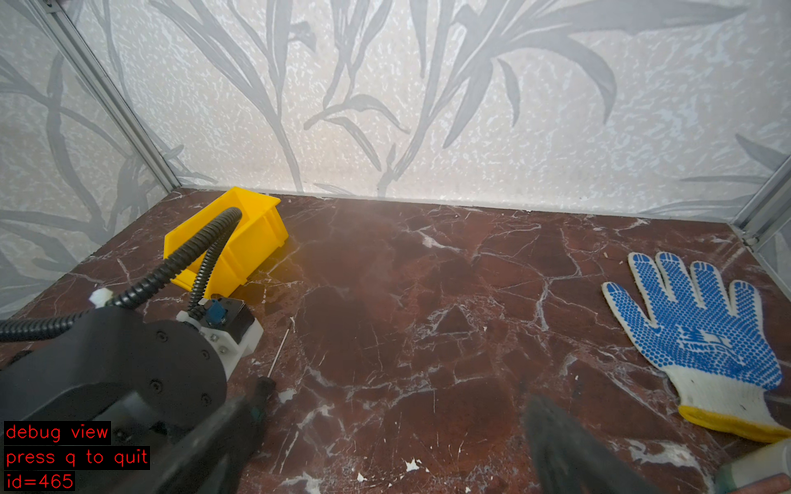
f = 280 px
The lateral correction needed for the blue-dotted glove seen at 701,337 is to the right.
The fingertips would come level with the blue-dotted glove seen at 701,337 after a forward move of 16.6 cm.
